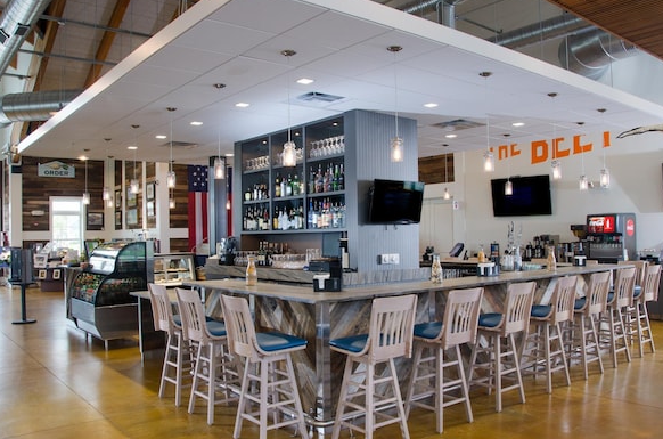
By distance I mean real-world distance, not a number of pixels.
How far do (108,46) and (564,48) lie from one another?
8081mm

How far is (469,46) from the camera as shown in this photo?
14.3 feet

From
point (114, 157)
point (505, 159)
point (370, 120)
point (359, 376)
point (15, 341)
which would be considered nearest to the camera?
point (359, 376)

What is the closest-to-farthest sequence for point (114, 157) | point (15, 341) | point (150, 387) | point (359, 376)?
1. point (359, 376)
2. point (150, 387)
3. point (15, 341)
4. point (114, 157)

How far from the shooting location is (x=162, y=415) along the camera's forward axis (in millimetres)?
4484

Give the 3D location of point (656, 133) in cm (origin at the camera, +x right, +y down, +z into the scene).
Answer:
(545, -143, 949)

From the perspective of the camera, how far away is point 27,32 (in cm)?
743

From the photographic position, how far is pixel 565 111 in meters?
6.61

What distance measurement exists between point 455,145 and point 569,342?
396cm

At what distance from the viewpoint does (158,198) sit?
14029 mm

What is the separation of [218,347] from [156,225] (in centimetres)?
999

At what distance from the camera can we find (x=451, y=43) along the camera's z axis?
166 inches

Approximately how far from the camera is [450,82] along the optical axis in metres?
5.24

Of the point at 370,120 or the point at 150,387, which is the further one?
the point at 370,120

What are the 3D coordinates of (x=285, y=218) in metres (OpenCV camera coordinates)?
(-0.62, -0.01, 7.56)

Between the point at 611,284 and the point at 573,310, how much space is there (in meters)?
1.45

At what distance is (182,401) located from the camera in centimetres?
484

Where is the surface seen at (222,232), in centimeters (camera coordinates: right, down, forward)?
(-184, 21, 955)

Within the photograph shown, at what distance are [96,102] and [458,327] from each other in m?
4.23

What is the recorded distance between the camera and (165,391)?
17.0ft

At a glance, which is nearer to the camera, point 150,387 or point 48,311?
point 150,387

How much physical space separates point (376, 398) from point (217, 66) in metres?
2.93

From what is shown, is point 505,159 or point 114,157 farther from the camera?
point 505,159
